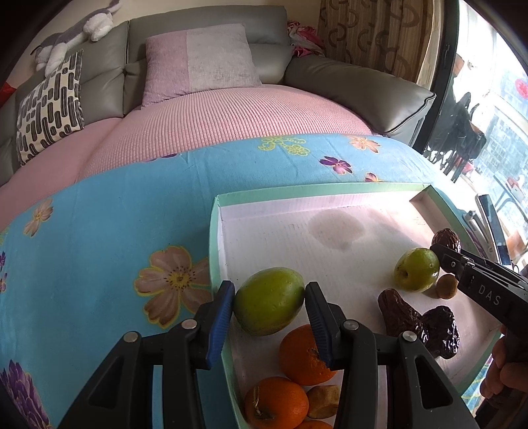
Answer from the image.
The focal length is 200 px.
Q: The stain — how wide is it in reality? Give it in m.
A: Around 0.045 meters.
Q: Between the green fruit near column 269, row 302 and the cloth, which is further from where the shot was taken?
A: The cloth.
Q: Is the small tan fruit near column 325, row 400 farther from the camera than the pink-covered sofa seat, or is it the other way around?
A: The pink-covered sofa seat.
Q: How far away does the stain sit from the point where this was shot? Give it in m.
A: Around 0.190 meters.
